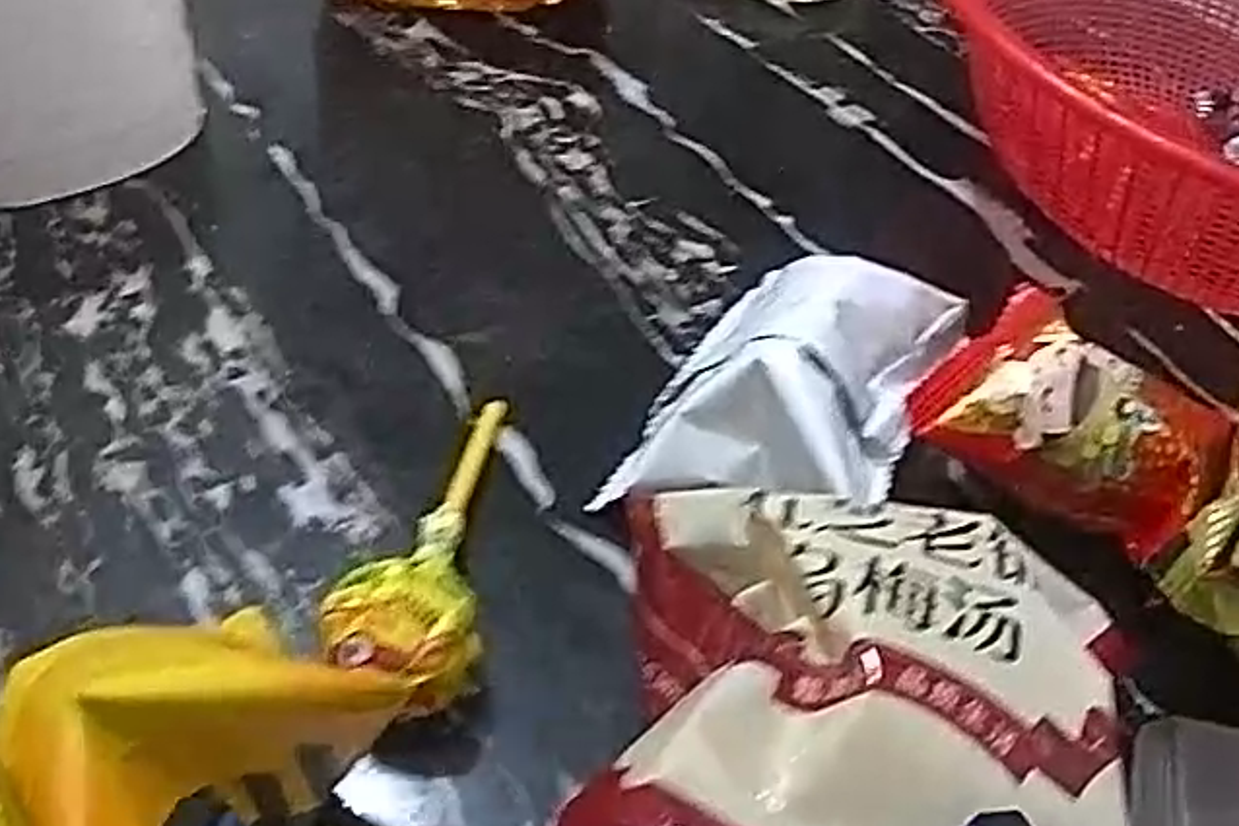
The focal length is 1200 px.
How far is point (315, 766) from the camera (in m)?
0.156
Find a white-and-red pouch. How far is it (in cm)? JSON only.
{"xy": [859, 683], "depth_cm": 15.7}
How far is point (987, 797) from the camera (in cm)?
15.0
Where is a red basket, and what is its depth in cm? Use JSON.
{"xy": [1096, 6], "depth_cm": 33.8}
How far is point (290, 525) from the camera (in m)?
0.227
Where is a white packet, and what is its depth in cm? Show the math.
Position in the image: (793, 393)
Endpoints: (687, 362), (894, 461)
Span in the image = √((894 − 687)² + (461 − 362)²) = 229 px
Physical span ≈ 4.3 cm
Distance from the camera = focal length × physical span / span in the image = 1200 × 4.3 / 229 = 22.5 cm
